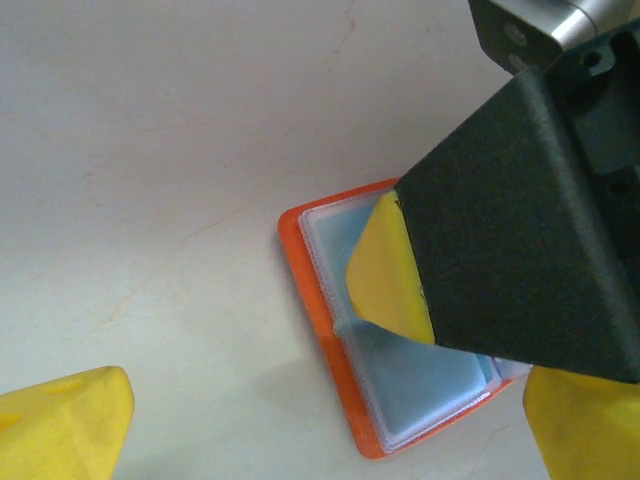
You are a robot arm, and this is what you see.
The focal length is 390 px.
> Compare the depth of pixel (490, 247) and pixel (101, 280). Which is farther? Answer in a sentence.
Comparing pixel (490, 247) with pixel (101, 280), the object at greater depth is pixel (101, 280).
> Compare the depth of pixel (30, 206) and pixel (495, 235). Which is farther? Answer in a sentence.
Comparing pixel (30, 206) with pixel (495, 235), the object at greater depth is pixel (30, 206).
> Could you check if pixel (339, 287) is closer to the camera than 0.07 meters?
No.
> Find the depth of pixel (409, 345). No need to be exact. Answer in a sentence.
Pixel (409, 345) has a depth from the camera of 0.16 meters.
> Pixel (30, 206) is how far from pixel (302, 325)? No need to be exact. Answer in a sentence.
In the real scene, pixel (302, 325) and pixel (30, 206) are separated by 0.11 meters, point to point.
> From this vantage point, how far off is pixel (302, 325)? No need to be exact. Answer in a sentence.
The distance from the camera to pixel (302, 325) is 0.16 meters.
